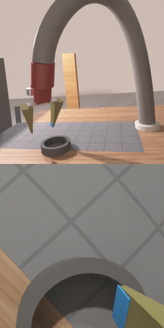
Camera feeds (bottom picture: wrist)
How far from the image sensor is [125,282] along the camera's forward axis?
0.533 ft

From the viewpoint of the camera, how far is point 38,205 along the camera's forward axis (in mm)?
175

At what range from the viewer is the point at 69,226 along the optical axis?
17.9 centimetres

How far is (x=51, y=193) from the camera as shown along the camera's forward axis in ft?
0.58

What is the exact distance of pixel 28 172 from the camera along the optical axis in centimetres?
17.4
